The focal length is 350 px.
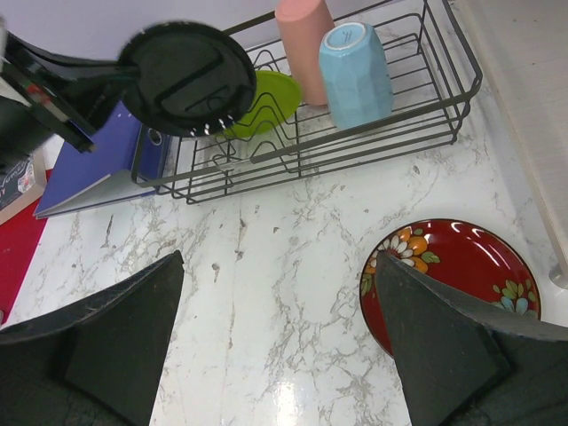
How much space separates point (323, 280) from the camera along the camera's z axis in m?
0.402

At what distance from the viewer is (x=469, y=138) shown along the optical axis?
419 mm

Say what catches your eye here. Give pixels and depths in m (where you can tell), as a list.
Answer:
- lime-green bowl [267, 98]: 0.463 m
- tabletop [293, 374]: 0.366 m
- red floral bowl [461, 257]: 0.350 m
- dish rack [444, 106]

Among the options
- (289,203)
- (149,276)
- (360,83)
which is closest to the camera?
(149,276)

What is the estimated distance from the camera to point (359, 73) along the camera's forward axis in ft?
1.230

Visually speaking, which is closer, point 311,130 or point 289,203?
point 289,203

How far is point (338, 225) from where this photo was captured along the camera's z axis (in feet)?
1.400

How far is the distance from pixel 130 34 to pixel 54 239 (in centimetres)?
40.9

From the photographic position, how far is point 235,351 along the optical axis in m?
0.400

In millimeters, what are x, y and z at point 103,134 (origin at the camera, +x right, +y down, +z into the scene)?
(-312, -139, 600)

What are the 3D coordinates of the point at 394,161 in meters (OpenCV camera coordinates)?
(0.143, -0.067, 0.441)

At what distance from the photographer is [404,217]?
0.402 m

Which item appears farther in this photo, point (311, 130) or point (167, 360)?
point (311, 130)

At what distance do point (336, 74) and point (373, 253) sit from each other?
0.660 feet

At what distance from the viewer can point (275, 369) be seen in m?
0.375

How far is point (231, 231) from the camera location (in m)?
0.480

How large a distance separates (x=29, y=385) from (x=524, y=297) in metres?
0.367

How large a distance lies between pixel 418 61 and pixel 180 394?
540 mm
